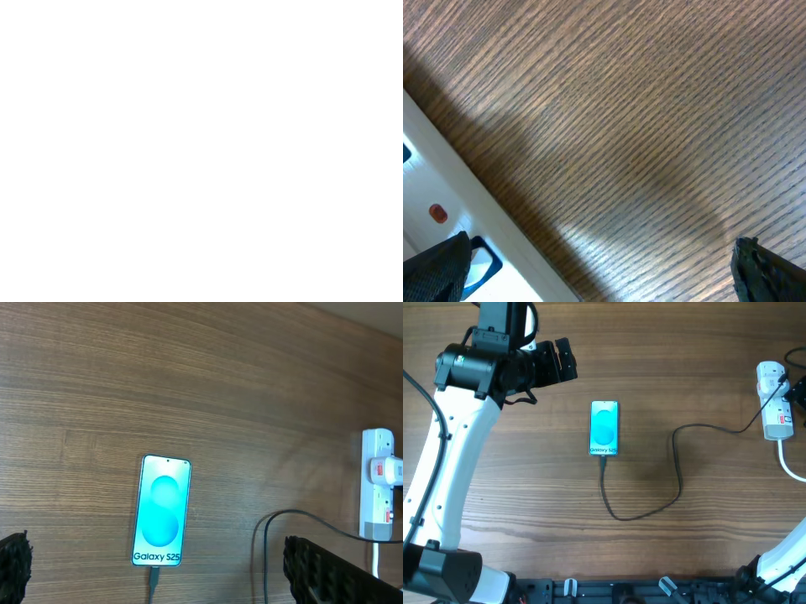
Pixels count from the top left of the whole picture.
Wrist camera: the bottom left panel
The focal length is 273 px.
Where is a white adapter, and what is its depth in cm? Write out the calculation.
Location: (390, 471)
Edges: (391, 455), (391, 486)
Span in the image = 486 - 455 = 31 px
Actual span ≈ 5.4 cm
Distance = focal length · actual span / span in the image = 273 · 5.4 / 31 = 47.6 cm
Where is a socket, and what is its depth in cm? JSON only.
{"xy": [378, 502], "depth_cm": 48.9}
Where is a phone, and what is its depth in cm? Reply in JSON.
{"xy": [162, 510], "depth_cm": 36.7}
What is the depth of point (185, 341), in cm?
40.6
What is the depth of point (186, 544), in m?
0.385
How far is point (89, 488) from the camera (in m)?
0.346
